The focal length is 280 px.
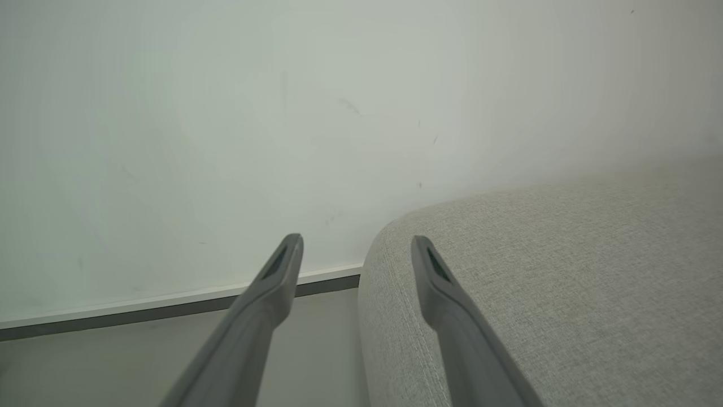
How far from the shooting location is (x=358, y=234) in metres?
0.620

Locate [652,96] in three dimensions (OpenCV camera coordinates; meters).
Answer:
(0.607, -0.268, 0.533)

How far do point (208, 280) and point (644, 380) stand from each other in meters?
0.704

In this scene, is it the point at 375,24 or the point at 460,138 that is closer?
the point at 375,24

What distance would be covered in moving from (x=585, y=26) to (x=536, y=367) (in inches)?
23.71

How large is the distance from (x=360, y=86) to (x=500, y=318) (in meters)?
0.424

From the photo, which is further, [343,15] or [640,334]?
[343,15]

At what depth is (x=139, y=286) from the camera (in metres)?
0.614

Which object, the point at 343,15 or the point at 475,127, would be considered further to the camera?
the point at 475,127

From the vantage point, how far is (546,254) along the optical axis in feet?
0.712

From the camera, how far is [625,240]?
208mm

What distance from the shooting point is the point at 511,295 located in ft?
0.643

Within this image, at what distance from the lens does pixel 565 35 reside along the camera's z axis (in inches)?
18.11

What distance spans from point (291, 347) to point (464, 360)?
576 mm

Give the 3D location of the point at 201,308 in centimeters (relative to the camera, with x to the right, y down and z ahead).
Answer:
(-38.4, 20.1, 66.4)

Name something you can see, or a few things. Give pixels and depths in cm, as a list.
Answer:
- pale wall (226, 112): 46.2 cm
- white skirting board (170, 299): 63.1 cm

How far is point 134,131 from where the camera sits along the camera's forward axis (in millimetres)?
456

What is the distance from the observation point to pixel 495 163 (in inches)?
22.54
